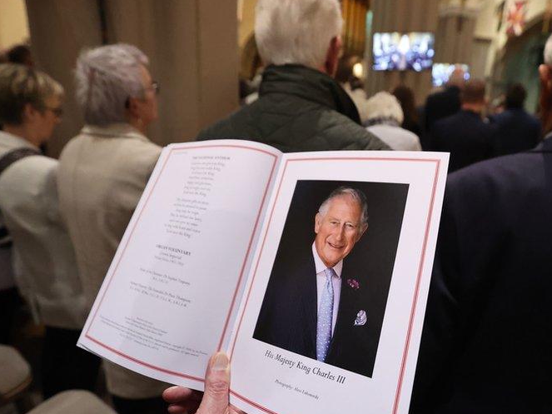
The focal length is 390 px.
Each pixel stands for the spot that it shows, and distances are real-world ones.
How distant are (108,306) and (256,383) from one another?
318 mm

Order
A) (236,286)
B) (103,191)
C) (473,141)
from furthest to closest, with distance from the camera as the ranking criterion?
(473,141), (103,191), (236,286)

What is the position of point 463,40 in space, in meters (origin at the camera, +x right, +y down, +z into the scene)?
(4.58, -4.05, 9.26)

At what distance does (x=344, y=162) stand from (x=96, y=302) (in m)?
0.51

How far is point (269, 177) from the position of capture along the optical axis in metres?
0.68

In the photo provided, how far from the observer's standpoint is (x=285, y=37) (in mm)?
1167

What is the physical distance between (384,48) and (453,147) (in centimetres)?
453

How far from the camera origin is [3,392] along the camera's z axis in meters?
1.48

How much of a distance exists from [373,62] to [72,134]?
5.85 metres

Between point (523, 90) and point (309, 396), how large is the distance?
3.97 metres

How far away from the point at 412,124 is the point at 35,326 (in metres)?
3.45

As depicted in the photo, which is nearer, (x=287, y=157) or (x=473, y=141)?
(x=287, y=157)

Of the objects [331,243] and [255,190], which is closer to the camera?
[331,243]

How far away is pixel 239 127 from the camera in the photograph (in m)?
1.21

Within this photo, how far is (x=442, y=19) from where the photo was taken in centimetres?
926

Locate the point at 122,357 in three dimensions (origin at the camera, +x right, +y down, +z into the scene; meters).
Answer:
(-0.25, 0.25, 0.65)

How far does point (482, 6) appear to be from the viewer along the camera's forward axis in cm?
968

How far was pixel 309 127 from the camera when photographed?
43.7 inches

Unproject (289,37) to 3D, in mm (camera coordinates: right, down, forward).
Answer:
(43, -496, 1164)

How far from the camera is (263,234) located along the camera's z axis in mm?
643

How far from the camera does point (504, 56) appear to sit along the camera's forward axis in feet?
36.2

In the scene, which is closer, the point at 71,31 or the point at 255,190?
the point at 255,190

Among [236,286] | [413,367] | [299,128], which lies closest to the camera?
[413,367]
